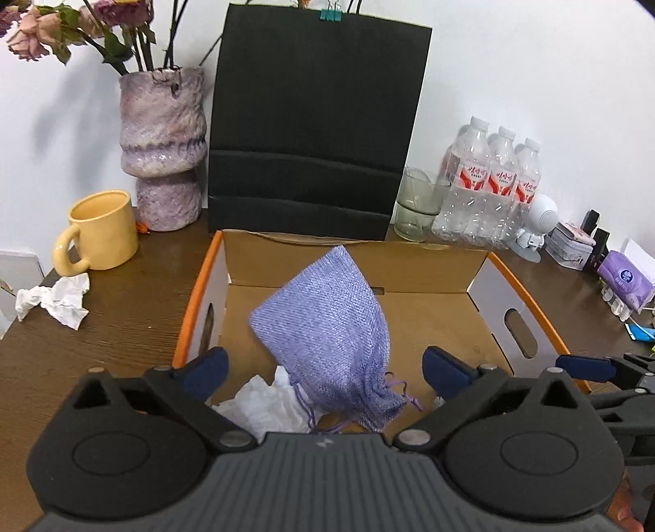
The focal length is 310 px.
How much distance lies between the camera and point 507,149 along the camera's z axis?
0.434 meters

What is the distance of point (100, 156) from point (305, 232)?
42.6 cm

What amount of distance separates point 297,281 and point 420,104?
38.4cm

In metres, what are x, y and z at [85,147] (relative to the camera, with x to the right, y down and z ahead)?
(-0.457, -0.243, 0.411)

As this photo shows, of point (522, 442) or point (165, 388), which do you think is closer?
point (522, 442)

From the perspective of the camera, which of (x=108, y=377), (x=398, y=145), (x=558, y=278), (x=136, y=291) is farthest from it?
(x=558, y=278)

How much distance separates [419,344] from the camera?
30.9 cm

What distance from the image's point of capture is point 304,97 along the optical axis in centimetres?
32.3

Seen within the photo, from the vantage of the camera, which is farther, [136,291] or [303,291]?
[136,291]

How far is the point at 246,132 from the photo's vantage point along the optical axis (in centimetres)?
34.3

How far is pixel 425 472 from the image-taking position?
48 mm

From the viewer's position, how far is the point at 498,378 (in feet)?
0.272

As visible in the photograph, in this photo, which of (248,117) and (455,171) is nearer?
(248,117)

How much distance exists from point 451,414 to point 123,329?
0.311 m

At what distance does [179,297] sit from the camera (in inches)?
12.38

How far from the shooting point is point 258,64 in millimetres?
296

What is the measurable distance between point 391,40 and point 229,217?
0.315m

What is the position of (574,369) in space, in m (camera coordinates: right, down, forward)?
(0.197, 0.076, 0.174)

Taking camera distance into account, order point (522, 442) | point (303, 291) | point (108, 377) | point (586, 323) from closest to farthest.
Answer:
point (522, 442) < point (108, 377) < point (303, 291) < point (586, 323)

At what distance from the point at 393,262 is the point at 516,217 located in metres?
0.347

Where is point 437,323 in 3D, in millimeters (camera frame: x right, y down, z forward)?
(131, 57, 339)

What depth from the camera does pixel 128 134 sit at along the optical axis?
1.021 ft

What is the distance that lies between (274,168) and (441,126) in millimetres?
295
